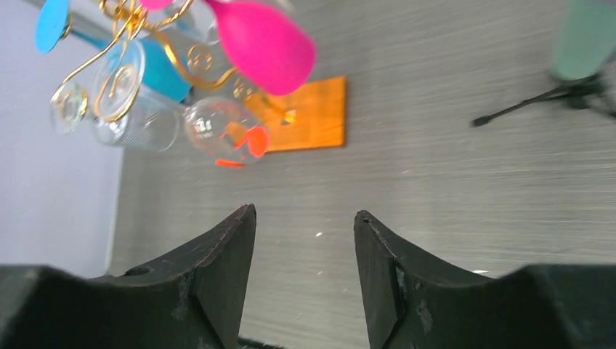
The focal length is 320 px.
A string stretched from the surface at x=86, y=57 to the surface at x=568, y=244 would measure 109.5 cm.
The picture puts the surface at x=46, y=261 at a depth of 73.6 cm.
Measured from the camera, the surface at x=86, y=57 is 83.5 cm away.
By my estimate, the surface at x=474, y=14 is 46.1 cm from the camera.
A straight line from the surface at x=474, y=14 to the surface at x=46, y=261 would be 101.2 cm long.
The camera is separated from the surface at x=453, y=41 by 47.0 cm.
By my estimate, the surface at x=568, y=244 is 37.0 cm from the camera.
